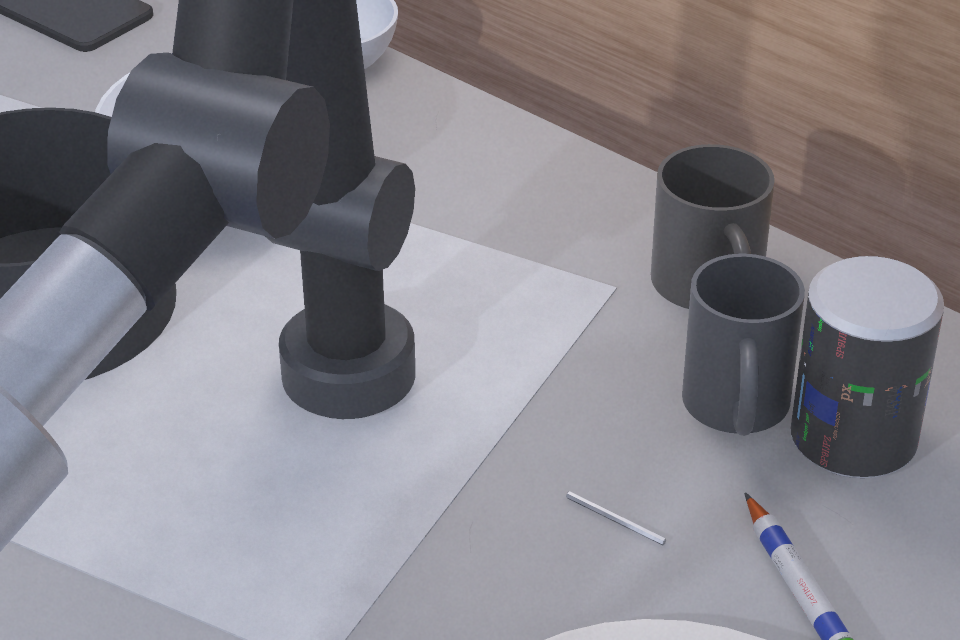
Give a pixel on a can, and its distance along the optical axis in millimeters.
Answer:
(865, 366), 1044 millimeters

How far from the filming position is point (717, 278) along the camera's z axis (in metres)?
1.133

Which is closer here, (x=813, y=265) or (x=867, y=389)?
(x=867, y=389)

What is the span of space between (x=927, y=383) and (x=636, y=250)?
260 millimetres

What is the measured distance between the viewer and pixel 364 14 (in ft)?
4.833

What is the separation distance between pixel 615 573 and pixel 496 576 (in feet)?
0.213

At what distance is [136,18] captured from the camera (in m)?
1.499

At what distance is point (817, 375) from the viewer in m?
1.069

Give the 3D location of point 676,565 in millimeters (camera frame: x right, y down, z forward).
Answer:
(107, 134, 1048)

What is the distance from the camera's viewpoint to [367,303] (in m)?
1.109

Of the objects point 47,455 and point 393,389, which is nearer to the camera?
point 47,455

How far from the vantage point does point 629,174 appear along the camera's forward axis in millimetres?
1342

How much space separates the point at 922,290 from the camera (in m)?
1.059

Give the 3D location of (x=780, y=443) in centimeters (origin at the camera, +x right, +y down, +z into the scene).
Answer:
(17.6, 7.2, 112.4)

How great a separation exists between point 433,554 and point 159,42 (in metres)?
0.594

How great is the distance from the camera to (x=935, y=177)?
1308 millimetres

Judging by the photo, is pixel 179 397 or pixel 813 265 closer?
pixel 179 397

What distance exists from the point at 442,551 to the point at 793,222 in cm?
48.5
